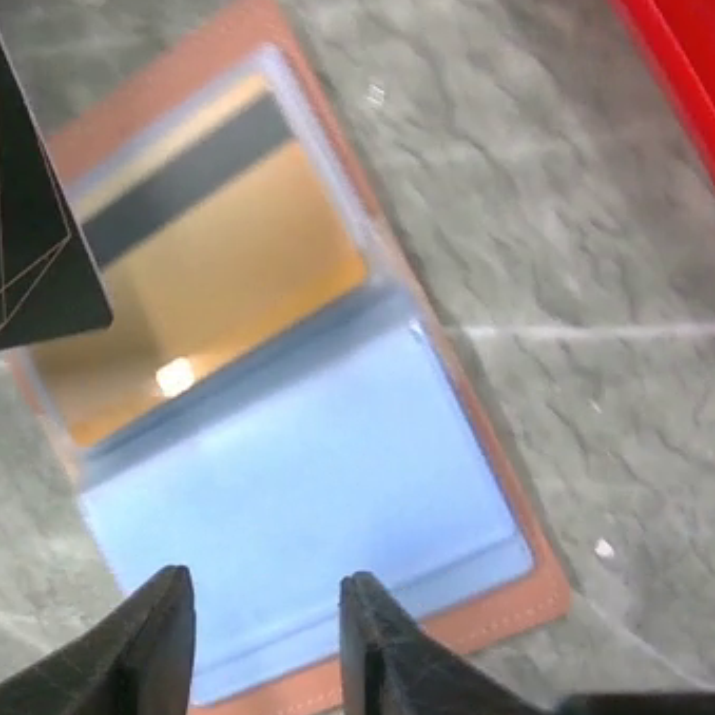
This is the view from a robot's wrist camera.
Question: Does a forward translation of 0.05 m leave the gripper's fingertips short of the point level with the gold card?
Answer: Yes

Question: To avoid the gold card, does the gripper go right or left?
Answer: Right

